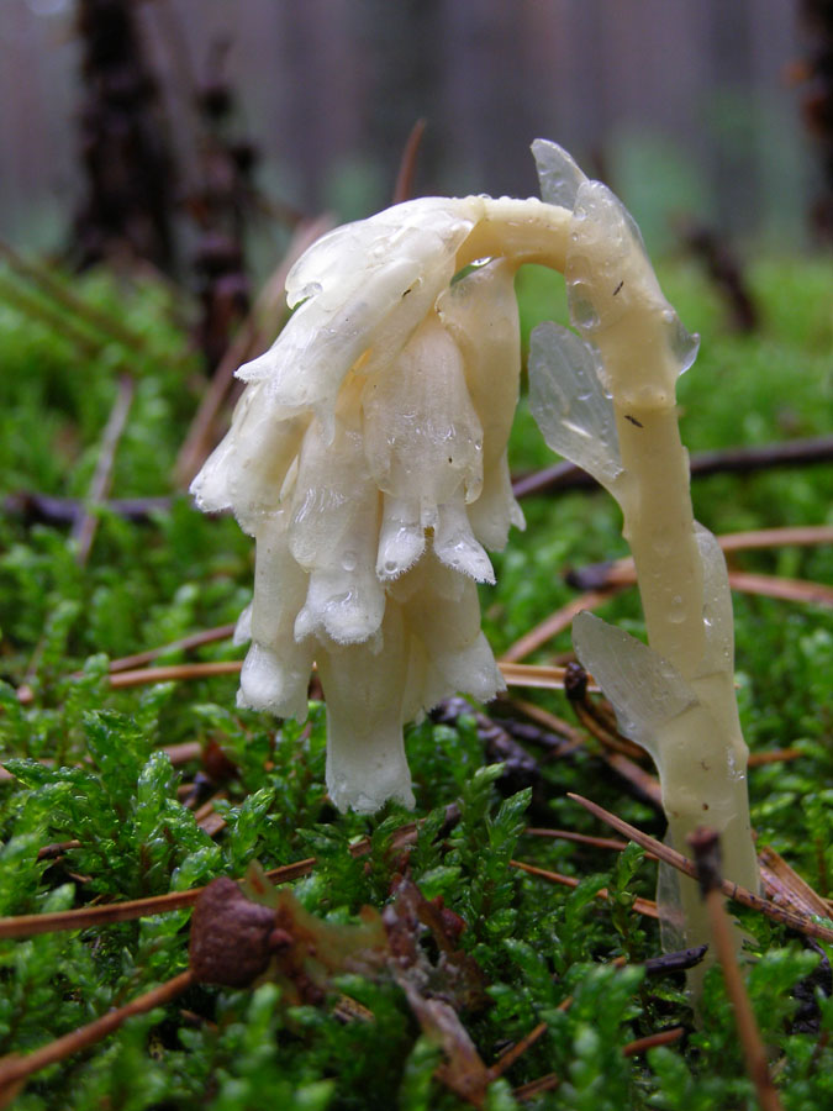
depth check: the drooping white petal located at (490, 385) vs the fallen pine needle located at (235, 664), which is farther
The fallen pine needle.

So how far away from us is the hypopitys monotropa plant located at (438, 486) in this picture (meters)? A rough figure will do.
Roughly 0.08 m.

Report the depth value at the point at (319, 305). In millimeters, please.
Roughly 77 mm.

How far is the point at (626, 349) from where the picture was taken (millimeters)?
Roughly 81 mm.

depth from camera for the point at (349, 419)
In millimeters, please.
Roughly 79 mm.

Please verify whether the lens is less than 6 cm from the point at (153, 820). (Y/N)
N.

